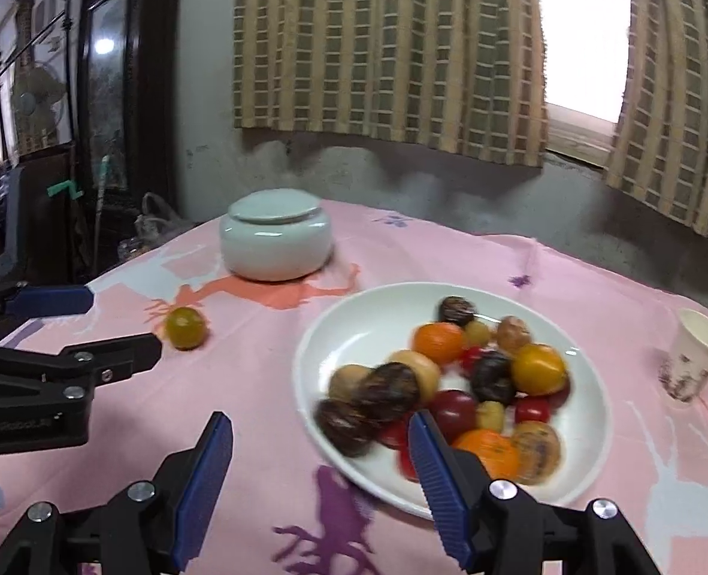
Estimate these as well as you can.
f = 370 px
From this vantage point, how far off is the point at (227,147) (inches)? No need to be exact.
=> 49 inches.
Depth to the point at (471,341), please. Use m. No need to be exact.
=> 0.32 meters.
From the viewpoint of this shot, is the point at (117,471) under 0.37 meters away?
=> Yes.
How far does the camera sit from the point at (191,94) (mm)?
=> 1188 millimeters.
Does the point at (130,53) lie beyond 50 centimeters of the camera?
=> Yes.
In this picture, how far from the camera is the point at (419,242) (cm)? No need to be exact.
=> 51 centimeters.
